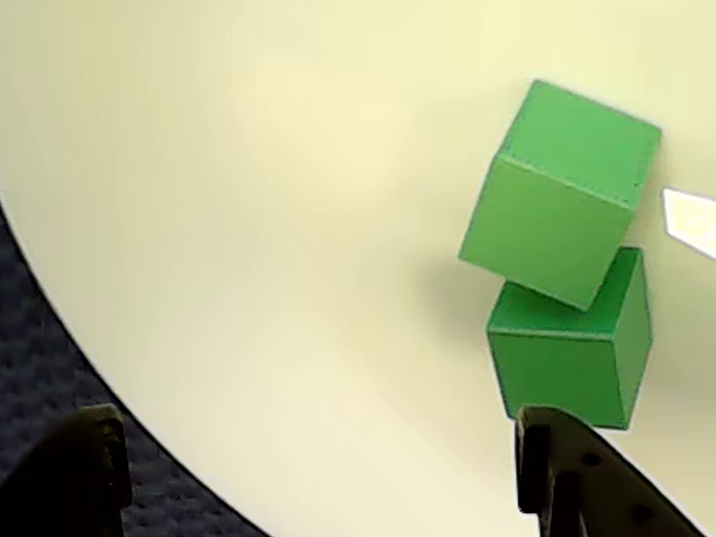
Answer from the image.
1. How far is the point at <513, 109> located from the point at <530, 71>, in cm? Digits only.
0.7
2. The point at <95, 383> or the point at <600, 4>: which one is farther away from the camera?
point at <95, 383>
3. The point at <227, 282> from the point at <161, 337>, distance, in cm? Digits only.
2.0
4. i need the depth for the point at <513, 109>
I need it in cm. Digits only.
15.1
